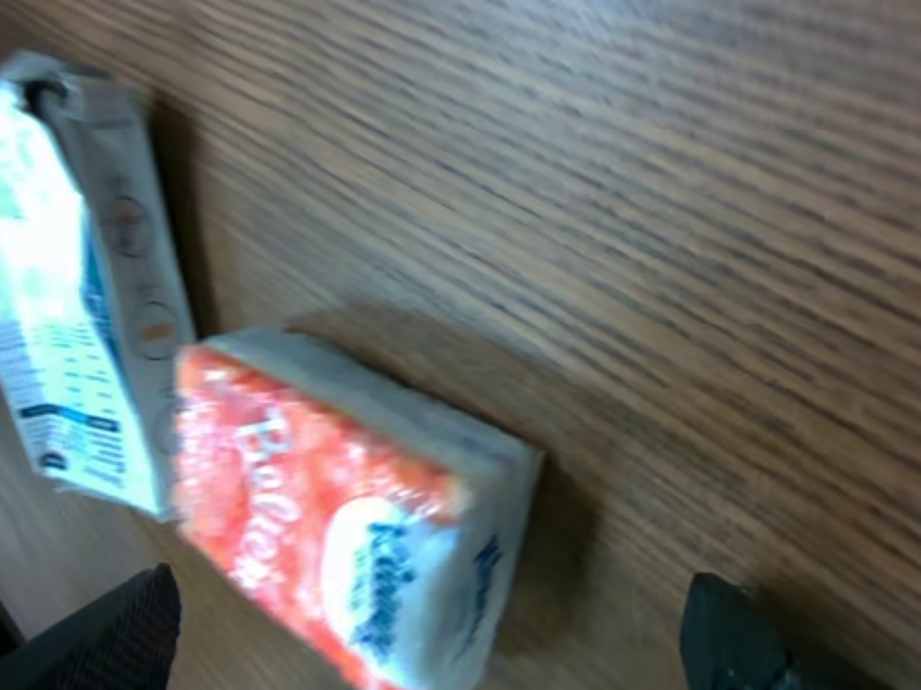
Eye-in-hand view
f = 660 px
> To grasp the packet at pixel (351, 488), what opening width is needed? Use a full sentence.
The width of the packet at pixel (351, 488) is 71 mm.
